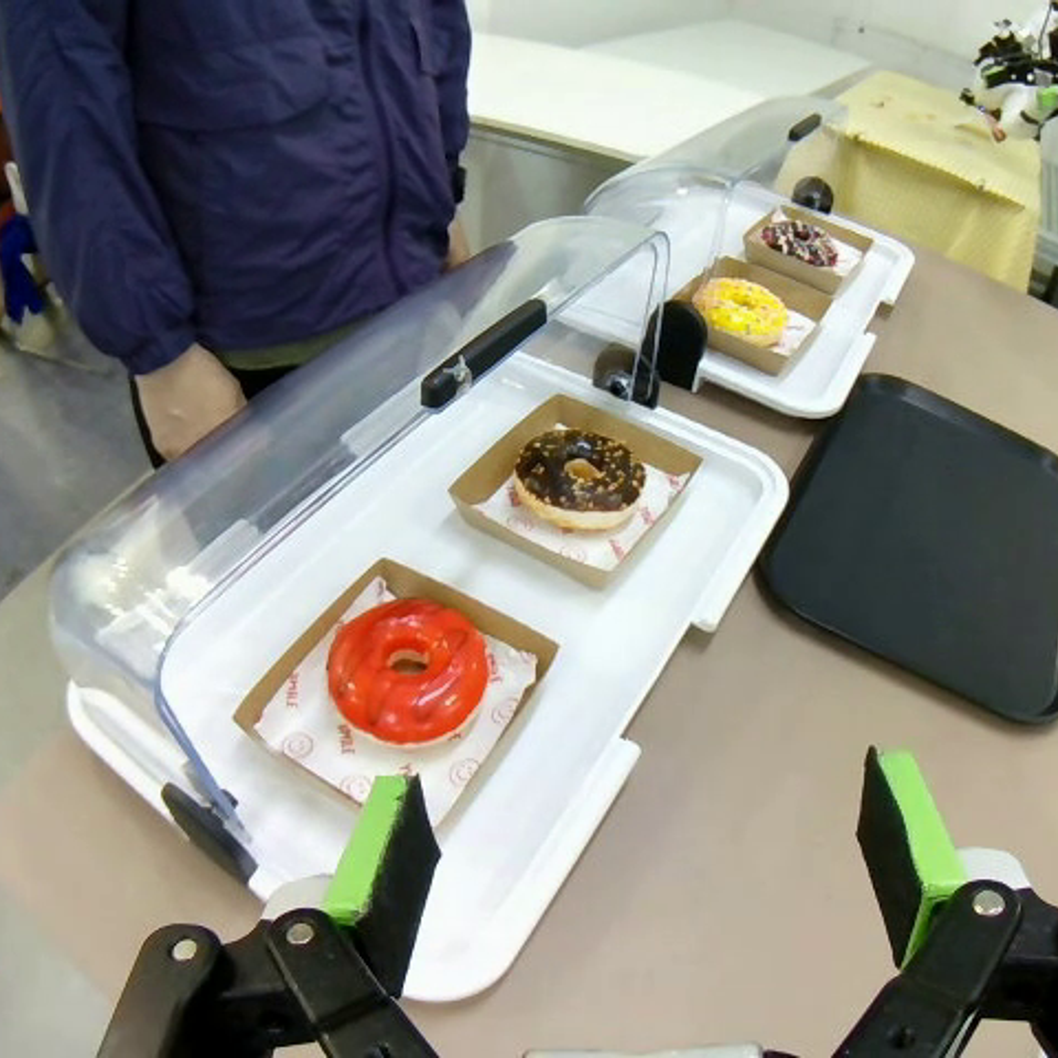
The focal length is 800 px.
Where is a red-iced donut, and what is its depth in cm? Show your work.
Position in the image: (411, 671)
Edges: (329, 673), (488, 673)
Size in the image = 488 - 329 = 159 px
Actual size ≈ 9.0 cm
Depth = focal length * actual size / size in the image = 800 * 9.0 / 159 = 45.3 cm
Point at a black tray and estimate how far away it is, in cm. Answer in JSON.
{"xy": [929, 541], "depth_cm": 60.0}
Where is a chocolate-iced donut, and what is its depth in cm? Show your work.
Position in the image: (576, 479)
Edges: (516, 464), (640, 495)
Size in the image = sqrt((640 - 516)^2 + (495 - 464)^2) = 128 px
Actual size ≈ 9.0 cm
Depth = focal length * actual size / size in the image = 800 * 9.0 / 128 = 56.2 cm
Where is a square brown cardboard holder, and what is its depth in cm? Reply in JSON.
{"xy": [479, 483], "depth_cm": 56.0}
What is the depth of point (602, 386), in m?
0.65
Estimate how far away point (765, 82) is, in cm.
156.1
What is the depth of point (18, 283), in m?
1.96
